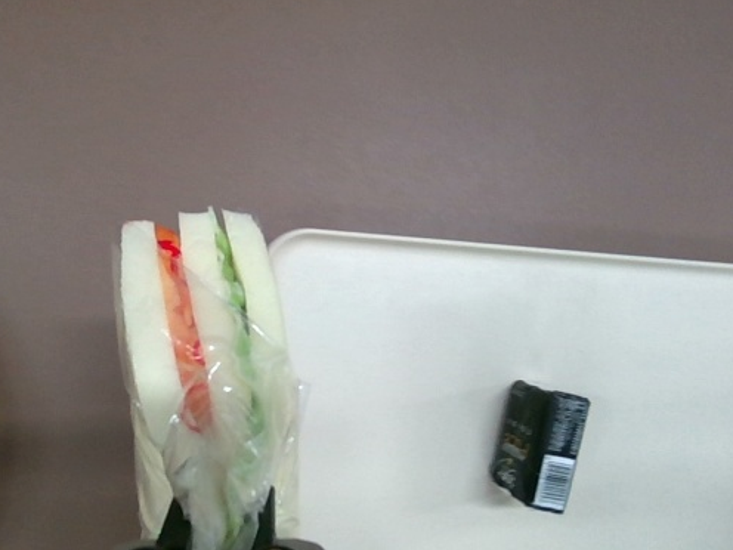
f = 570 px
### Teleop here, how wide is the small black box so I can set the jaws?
5.5 cm

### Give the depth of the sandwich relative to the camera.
16.2 cm

